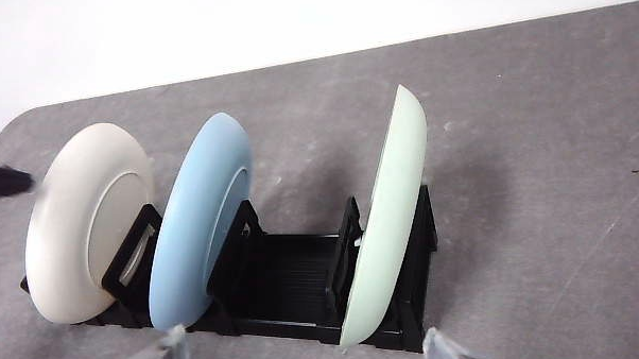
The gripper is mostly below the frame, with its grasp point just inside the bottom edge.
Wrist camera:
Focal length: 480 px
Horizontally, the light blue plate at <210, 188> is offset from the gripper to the left.
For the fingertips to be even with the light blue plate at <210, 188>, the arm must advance 23.1 cm.
